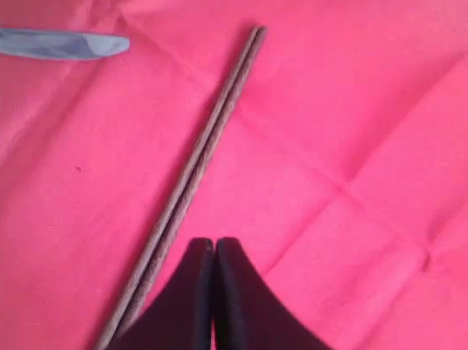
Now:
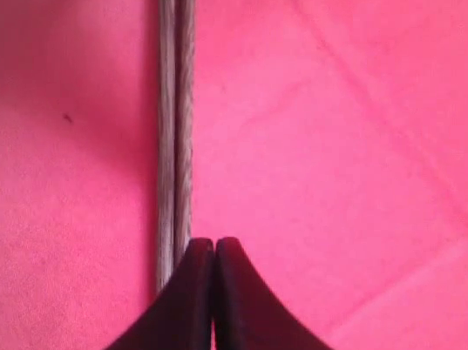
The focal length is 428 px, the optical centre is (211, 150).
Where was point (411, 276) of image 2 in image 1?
[315, 240]
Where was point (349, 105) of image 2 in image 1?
[246, 133]
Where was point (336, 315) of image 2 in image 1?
[269, 276]
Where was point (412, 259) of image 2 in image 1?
[313, 228]
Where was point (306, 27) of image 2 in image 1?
[208, 93]
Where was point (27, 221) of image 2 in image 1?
[65, 238]
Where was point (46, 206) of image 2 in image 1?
[74, 227]
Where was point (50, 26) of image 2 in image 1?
[67, 122]
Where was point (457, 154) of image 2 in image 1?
[325, 151]
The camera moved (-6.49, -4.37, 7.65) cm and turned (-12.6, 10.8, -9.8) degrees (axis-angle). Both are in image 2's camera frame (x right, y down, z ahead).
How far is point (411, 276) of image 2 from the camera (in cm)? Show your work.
In image 1: (315, 240)
Lens distortion: small
Without the rotation = (315, 240) rotated by (12.6, -10.8, 9.8) degrees = (223, 153)
Parallax in x = 223 - 411 = -188 px
Pixels from centre = 223 - 211 = 12 px
Depth = (focal length * move right - pixels from centre * move ahead) / parallax = (428 * (-6.49) - 12 * 7.65) / (-188) = (-2777.72 - 91.8) / (-188) = -2869.52 / (-188) = 15.3 cm
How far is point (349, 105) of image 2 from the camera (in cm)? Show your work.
In image 1: (246, 133)
Lens distortion: small
Without the rotation = (246, 133) rotated by (12.6, -10.8, 9.8) degrees = (176, 36)
Parallax in x = 176 - 349 = -173 px
Pixels from centre = 176 - 211 = -35 px
Depth = (focal length * move right - pixels from centre * move ahead) / parallax = (428 * (-6.49) - (-35) * 7.65) / (-173) = (-2777.72 - (-267.75)) / (-173) = -2509.97 / (-173) = 14.5 cm
